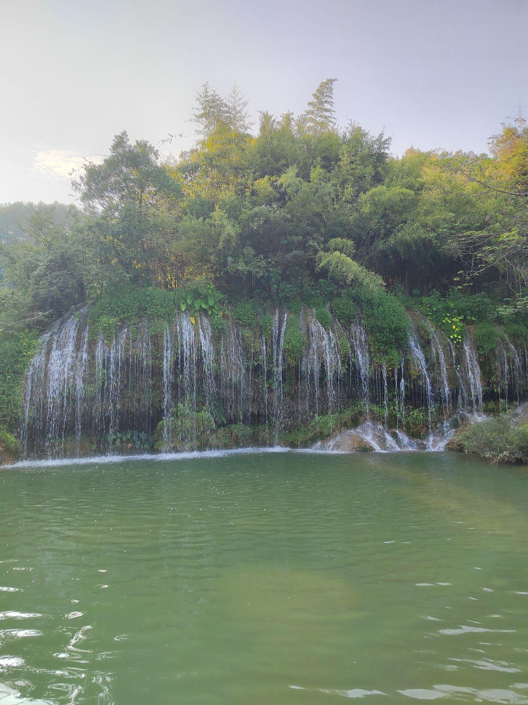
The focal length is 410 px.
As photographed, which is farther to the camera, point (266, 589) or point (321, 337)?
point (321, 337)

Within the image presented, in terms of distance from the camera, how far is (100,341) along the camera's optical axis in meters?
14.0

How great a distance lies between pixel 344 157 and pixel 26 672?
1959 centimetres

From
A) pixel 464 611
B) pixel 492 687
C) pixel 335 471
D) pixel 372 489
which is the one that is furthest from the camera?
pixel 335 471

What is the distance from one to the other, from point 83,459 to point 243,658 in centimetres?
1150

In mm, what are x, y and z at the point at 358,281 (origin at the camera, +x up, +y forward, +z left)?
(2860, 16641, -3806)

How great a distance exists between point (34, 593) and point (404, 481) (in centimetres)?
679

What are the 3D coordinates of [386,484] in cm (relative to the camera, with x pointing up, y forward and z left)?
(-259, 812, -240)

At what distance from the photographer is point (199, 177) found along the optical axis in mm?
19016

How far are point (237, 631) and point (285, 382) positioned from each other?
12082 millimetres

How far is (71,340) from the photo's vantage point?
1411 centimetres

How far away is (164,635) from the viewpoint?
3076mm

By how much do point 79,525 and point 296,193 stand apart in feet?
48.7

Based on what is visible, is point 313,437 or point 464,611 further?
point 313,437

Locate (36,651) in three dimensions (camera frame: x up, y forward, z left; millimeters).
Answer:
(-2099, 2896, 1595)

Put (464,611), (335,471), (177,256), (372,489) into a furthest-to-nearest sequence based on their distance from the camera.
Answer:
1. (177,256)
2. (335,471)
3. (372,489)
4. (464,611)

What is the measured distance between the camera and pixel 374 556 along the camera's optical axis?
453 centimetres

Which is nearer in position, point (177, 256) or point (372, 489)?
point (372, 489)

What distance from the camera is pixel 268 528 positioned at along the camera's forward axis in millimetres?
5527

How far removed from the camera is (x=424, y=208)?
16859 mm

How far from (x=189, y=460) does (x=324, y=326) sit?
708cm

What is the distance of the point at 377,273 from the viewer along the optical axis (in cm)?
1883

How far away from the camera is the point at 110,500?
7.22 meters
